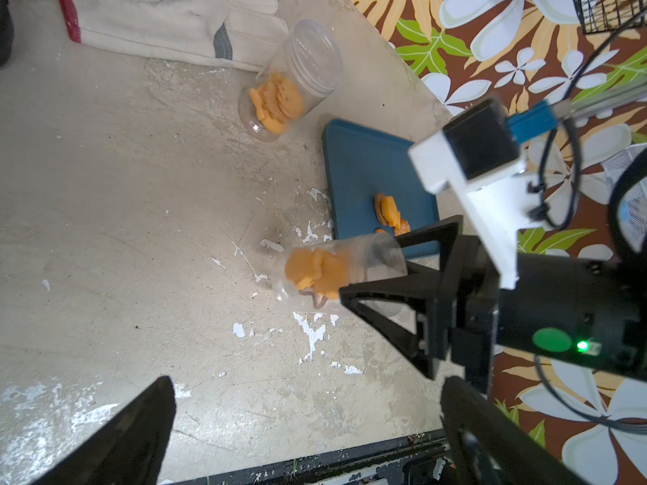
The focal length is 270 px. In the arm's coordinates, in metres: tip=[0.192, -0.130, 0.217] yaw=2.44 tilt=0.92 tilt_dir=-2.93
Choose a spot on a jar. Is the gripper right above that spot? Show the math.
Jar: pixel (299, 78)
Going straight down, the gripper lands at: (169, 337)
Error right in the image ~ 0.062 m
Error up in the image ~ 0.219 m
Image right, in the arm's axes = (cos(yaw), sin(yaw)) = (cos(2.44), sin(2.44)) = (-0.764, 0.645)
Image up, in the arm's axes = (-sin(yaw), cos(yaw)) = (-0.645, -0.764)
Move = error right * image right + error up * image up = 0.062 * (-0.764, 0.645) + 0.219 * (-0.645, -0.764) = (-0.189, -0.127) m
Goal = tip + move = (0.192, -0.130) + (-0.189, -0.127) = (0.003, -0.257) m
Length of the move = sqrt((-0.189)**2 + (-0.127)**2) = 0.228 m
Lined up (within 0.02 m)? 0.228 >= 0.02, so no
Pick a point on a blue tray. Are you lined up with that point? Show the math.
Blue tray: pixel (366, 155)
Going straight down, the gripper lands at: (169, 337)
Error right in the image ~ 0.282 m
Error up in the image ~ 0.262 m
Image right, in the arm's axes = (cos(yaw), sin(yaw)) = (cos(2.44), sin(2.44)) = (-0.764, 0.645)
Image up, in the arm's axes = (-sin(yaw), cos(yaw)) = (-0.645, -0.764)
Move = error right * image right + error up * image up = 0.282 * (-0.764, 0.645) + 0.262 * (-0.645, -0.764) = (-0.384, -0.018) m
Goal = tip + move = (0.192, -0.130) + (-0.384, -0.018) = (-0.192, -0.148) m
Length of the move = sqrt((-0.384)**2 + (-0.018)**2) = 0.384 m
Lined up (within 0.02 m)? 0.384 >= 0.02, so no
